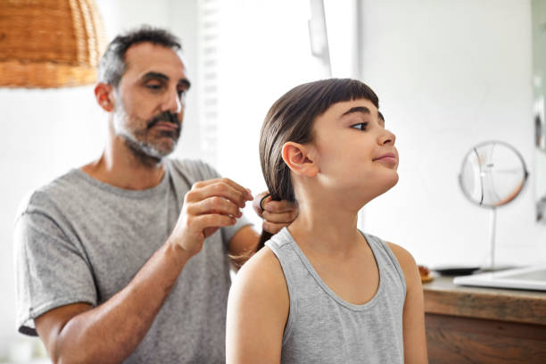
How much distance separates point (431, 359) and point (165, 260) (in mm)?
672

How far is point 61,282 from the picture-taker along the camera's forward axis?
3.91 ft

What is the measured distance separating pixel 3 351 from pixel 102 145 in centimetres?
98

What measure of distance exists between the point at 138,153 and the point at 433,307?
85cm

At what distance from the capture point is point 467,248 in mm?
1710

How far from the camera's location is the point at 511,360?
1.14 meters

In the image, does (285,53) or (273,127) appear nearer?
(273,127)

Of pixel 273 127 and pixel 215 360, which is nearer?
pixel 273 127

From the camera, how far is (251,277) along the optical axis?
0.80m

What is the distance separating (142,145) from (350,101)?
74 cm

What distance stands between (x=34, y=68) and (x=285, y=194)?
102cm

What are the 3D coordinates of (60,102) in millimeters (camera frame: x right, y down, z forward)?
(-965, -362, 2434)

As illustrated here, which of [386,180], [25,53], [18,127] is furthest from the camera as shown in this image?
[18,127]

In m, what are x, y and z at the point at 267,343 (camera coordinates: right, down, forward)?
(-0.01, 0.23, 0.77)

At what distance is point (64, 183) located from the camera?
4.49ft

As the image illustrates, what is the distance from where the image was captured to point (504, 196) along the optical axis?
1256 millimetres

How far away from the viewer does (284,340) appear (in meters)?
0.81

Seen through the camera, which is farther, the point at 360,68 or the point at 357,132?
the point at 360,68

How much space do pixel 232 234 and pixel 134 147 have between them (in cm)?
36

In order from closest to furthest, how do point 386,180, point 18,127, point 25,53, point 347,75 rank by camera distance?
point 386,180, point 25,53, point 347,75, point 18,127

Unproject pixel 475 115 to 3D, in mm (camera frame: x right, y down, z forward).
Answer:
(639, -210, 1697)

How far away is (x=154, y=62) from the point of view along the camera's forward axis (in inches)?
57.4

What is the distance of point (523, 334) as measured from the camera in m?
1.12
